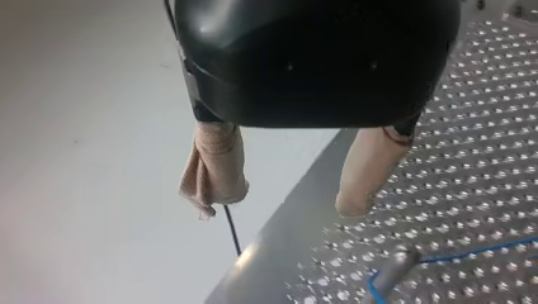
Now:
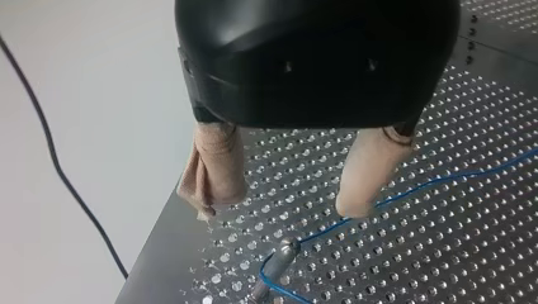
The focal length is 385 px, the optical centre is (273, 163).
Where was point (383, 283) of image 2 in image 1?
out of view
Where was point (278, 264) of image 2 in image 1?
[389, 273]
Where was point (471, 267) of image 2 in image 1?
out of view
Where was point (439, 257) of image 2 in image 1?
out of view
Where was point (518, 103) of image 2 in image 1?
out of view
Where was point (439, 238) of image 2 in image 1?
out of view
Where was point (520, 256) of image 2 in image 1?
out of view
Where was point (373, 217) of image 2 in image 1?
[525, 259]
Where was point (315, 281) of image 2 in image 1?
out of view
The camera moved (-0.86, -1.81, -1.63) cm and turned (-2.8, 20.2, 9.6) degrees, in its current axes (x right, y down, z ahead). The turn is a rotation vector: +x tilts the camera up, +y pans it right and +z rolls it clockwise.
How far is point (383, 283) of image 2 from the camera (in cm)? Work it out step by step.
In image 1: out of view, so can't triangulate
Estimated depth ≈ 37.5 cm
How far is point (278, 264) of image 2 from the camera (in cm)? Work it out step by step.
In image 1: (389, 273)
Lens distortion: small
Without the rotation = (389, 273) rotated by (2.8, -20.2, -9.6) degrees = (264, 240)
Disparity in y = 240 - 264 = -24 px
Pixels from centre = 240 - 163 = 77 px
Depth = (focal length * move down - pixels from centre * move ahead) / disparity = (385 * (-1.81) - 77 * (-1.63)) / (-24) = (-696.85 - (-125.51)) / (-24) = -571.34 / (-24) = 23.8 cm
